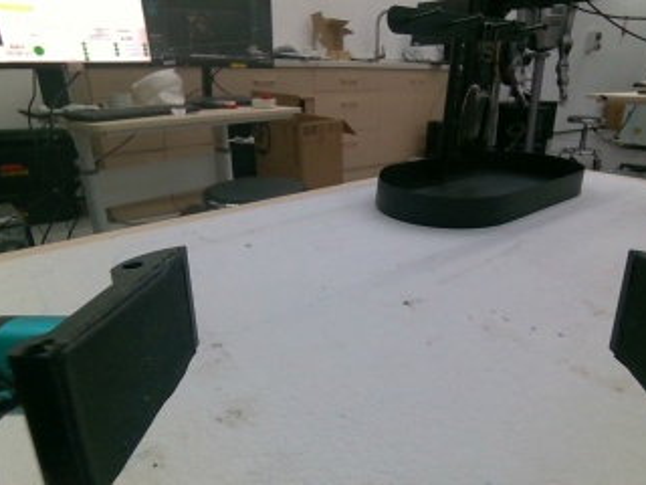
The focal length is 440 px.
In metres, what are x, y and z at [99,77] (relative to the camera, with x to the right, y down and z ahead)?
(-0.907, -0.674, 1.867)

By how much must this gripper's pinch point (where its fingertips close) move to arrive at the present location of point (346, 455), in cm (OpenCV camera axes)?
(-1.0, 7.2, 5.1)

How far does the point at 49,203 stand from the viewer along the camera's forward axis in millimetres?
2469

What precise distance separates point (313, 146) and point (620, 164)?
2.735m

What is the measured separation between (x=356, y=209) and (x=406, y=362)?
0.266 m

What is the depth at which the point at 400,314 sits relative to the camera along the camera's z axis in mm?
260

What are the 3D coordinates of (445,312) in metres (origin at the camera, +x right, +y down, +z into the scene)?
(0.074, 0.042, 0.260)

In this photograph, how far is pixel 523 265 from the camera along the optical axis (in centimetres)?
32.2

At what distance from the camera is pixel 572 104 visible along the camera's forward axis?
4.061 m

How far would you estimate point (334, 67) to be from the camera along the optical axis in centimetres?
303.7

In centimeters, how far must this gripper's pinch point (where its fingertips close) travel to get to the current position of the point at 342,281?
19.2

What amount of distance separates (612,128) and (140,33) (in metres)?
4.073

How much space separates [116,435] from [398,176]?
48.1 centimetres

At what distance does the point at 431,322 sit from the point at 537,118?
429.8cm

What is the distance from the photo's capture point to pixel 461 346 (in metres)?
0.227

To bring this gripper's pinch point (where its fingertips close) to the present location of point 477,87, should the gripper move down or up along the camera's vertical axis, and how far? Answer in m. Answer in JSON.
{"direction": "up", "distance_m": 0.189}

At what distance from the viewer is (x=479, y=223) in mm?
395

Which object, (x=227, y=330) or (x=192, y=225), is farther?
(x=192, y=225)

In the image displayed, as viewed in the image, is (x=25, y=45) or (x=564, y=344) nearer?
(x=564, y=344)

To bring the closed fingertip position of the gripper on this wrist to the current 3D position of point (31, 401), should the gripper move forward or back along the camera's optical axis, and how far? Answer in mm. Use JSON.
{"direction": "back", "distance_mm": 56}

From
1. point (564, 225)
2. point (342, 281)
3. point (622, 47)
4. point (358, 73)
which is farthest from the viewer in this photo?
point (622, 47)

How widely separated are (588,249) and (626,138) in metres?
4.231

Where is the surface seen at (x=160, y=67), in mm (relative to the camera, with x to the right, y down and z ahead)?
(-660, -717, 1851)

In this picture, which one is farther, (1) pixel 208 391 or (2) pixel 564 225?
(2) pixel 564 225

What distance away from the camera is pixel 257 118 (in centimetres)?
172.6

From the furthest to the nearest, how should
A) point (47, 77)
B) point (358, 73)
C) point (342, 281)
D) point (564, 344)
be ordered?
point (358, 73) → point (47, 77) → point (342, 281) → point (564, 344)

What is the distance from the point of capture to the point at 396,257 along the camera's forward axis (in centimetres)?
34.2
